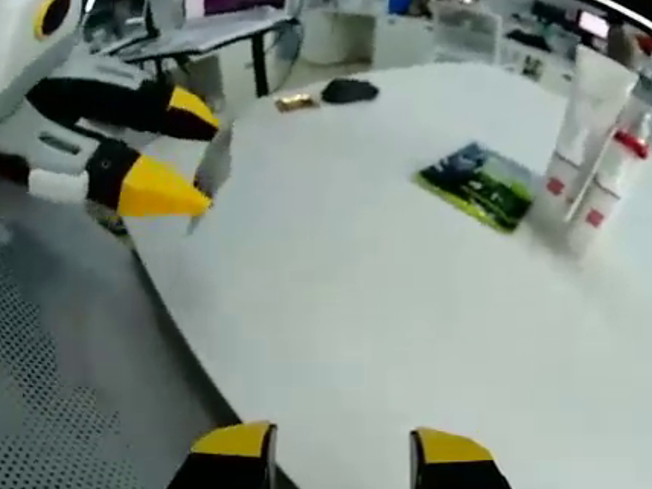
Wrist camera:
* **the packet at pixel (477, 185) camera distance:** 12 inches.
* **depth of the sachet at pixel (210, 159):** 6 inches.
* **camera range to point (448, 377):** 7 inches.
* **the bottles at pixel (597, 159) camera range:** 8 inches.
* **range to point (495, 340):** 8 inches.
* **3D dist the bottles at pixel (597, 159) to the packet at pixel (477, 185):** 5 inches.
